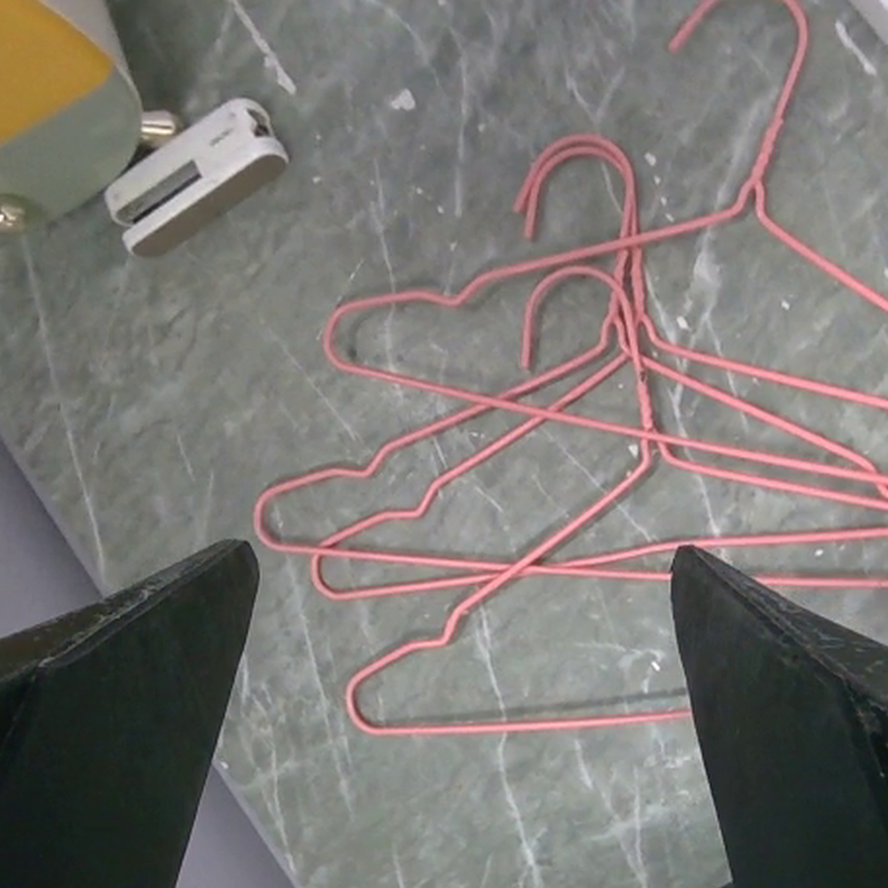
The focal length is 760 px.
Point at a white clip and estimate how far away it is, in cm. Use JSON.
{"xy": [227, 156], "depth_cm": 40.0}
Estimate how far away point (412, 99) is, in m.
0.402
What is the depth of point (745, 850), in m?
0.112
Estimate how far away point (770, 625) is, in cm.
10.4
